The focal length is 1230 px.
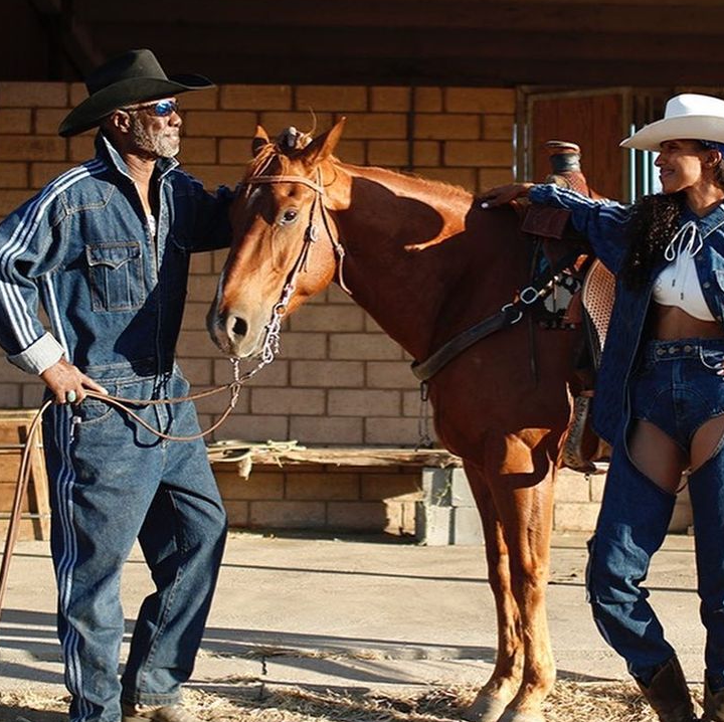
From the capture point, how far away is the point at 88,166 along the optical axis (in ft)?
12.5

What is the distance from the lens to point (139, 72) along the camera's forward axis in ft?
12.4

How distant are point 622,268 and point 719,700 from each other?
1.23 meters

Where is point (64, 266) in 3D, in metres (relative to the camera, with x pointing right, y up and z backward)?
(-0.89, 0.28, -3.72)

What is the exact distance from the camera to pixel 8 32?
918 cm

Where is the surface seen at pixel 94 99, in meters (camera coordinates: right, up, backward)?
(-0.80, 0.79, -3.71)

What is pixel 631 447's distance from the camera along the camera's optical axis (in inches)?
137

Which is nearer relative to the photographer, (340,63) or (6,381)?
(6,381)

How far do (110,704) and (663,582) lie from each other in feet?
12.4

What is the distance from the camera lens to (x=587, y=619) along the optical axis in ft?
18.4

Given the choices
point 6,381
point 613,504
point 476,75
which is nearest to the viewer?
point 613,504

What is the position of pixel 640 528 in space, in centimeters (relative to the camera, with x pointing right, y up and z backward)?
(77, -46, -342)

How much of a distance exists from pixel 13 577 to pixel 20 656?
183cm

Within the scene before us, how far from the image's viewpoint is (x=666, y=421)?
3.43 metres

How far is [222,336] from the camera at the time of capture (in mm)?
3612

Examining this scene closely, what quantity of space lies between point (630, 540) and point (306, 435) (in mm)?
5054

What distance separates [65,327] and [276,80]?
7.28 m

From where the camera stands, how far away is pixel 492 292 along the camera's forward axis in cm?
407

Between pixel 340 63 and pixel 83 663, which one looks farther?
pixel 340 63

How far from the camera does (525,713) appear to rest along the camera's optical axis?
3898 mm

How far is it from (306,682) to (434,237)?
1.75 meters

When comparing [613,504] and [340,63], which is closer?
[613,504]

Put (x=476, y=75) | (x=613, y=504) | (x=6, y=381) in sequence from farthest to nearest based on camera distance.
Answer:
1. (x=476, y=75)
2. (x=6, y=381)
3. (x=613, y=504)
